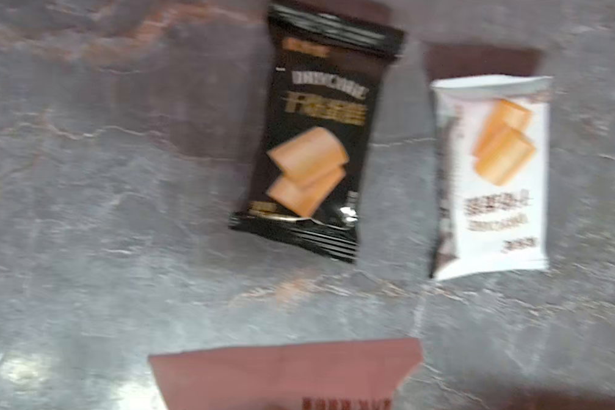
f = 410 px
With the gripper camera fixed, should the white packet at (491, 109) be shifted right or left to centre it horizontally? left
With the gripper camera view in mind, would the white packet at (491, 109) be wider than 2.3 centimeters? yes
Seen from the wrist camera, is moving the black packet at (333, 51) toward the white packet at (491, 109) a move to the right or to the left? right
